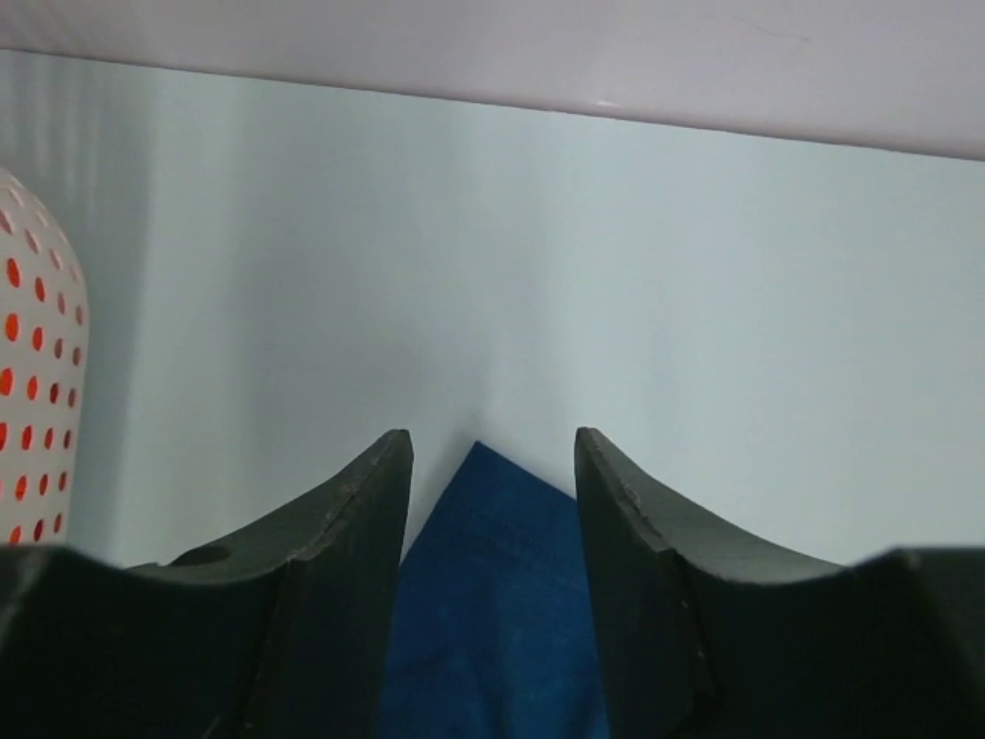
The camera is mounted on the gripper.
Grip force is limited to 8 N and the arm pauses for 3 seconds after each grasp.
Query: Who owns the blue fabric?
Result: The photo can't tell.
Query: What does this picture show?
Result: A dark two-fingered gripper is held over a pale surface with a piece of dark blue cloth between its fingers and part of a white container with holes at the left.
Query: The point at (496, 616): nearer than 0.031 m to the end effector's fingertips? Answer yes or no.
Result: No
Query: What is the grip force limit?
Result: 8 N
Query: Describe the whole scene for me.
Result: The view looks past two dark gripper fingers toward a plain, pale surface. Dark blue fabric with a pointed corner lies between the fingers, and a white, rounded container with rows of holes showing red-orange is partly in view on the left. A pinkish-grey band runs across the top.
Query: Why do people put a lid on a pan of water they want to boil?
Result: A lid keeps the heat in, so the water boils sooner.
